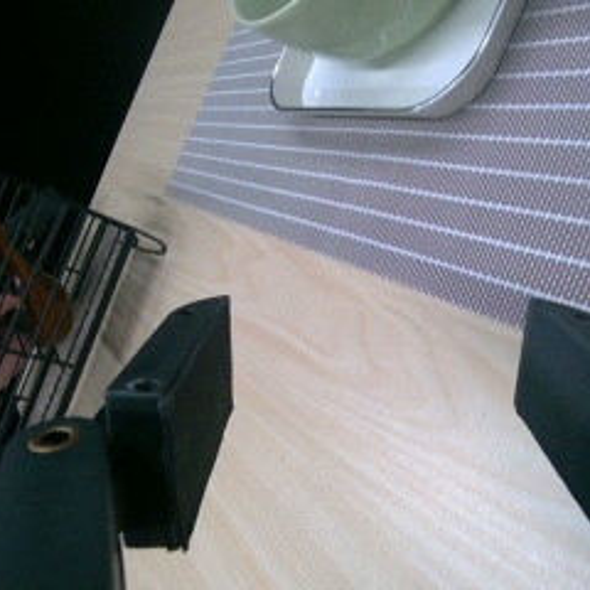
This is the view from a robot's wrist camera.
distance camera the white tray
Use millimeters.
227
